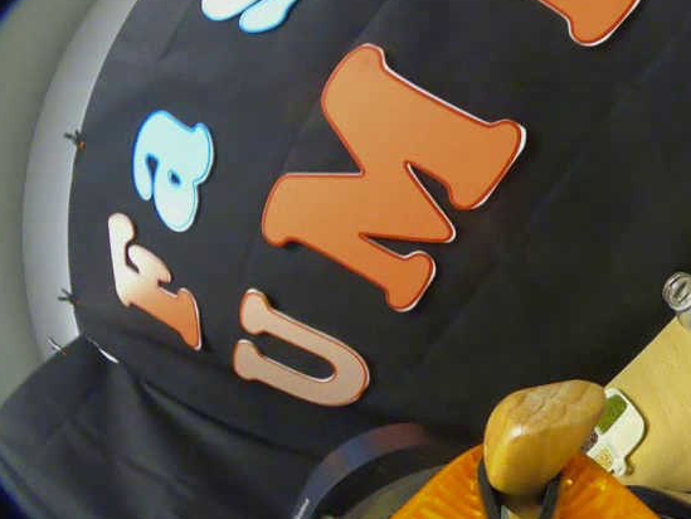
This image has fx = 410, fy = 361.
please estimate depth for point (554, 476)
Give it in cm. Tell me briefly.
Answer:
About 9.3 centimeters.
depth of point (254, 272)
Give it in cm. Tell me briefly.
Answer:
Close to 74.0 centimeters.
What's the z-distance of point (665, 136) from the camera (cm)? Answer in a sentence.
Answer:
Point (665, 136) sits about 40.4 centimeters away.
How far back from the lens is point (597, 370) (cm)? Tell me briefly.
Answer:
58.8 centimeters, roughly.
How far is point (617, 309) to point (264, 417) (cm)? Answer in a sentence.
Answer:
It comes to 86.8 centimeters.
